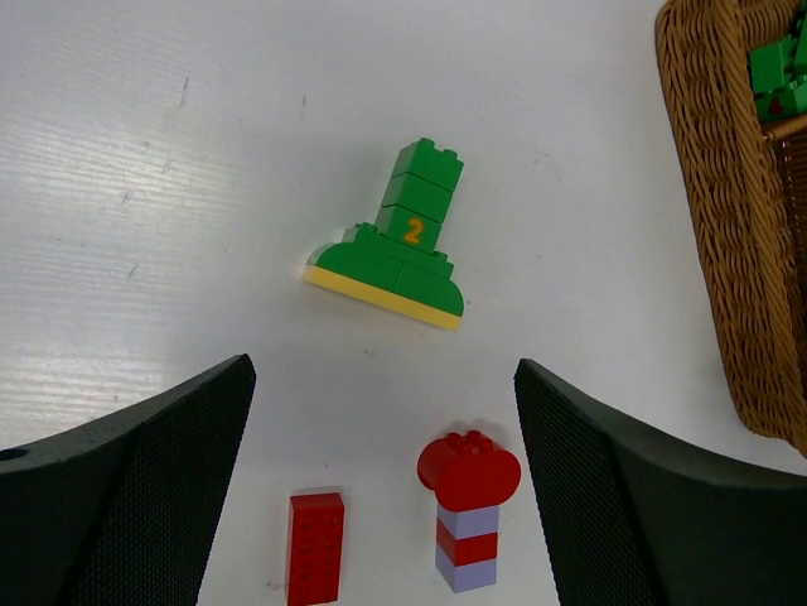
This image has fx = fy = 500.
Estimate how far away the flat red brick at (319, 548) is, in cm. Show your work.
Actual size ≈ 3.3 cm
Edges: (287, 547), (341, 549)
Size in pixels = sqrt((341 - 287)^2 + (549 - 547)^2) = 54 px
Depth = focal length * actual size / size in pixels = 500 * 3.3 / 54 = 30.6 cm
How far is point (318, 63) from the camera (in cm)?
28.4
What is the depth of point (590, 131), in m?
0.354
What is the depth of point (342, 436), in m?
0.315
